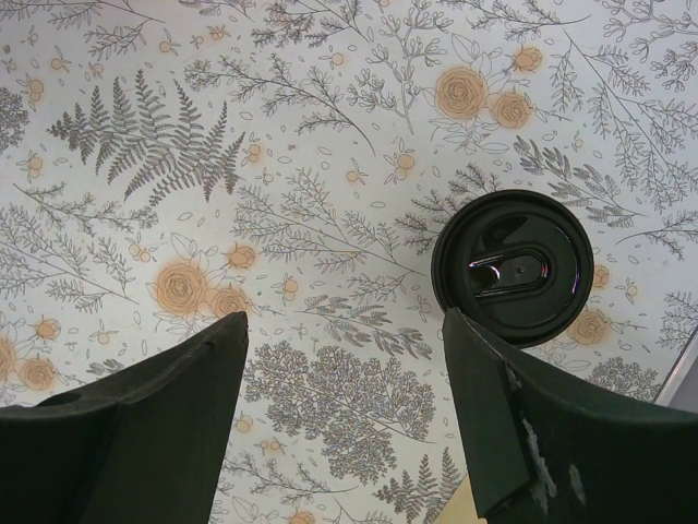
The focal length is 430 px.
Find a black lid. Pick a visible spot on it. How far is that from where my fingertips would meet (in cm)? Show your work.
Where the fingertips would meet: pixel (345, 322), depth ≈ 14.9 cm
Black lid: pixel (513, 262), depth ≈ 23.0 cm
Forward = object depth − fingertip depth = 23.0 − 14.9 = 8.1 cm
Right of the fingertips ≈ 8.9 cm
Down from the fingertips ≈ -2.1 cm
Straight-line distance = √(forward² + right² + down²) = √(8.1² + 8.9² + (-2.1)²) = 12.2 cm
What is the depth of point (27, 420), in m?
0.05
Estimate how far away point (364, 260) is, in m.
0.33
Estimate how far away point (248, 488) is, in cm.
34.8
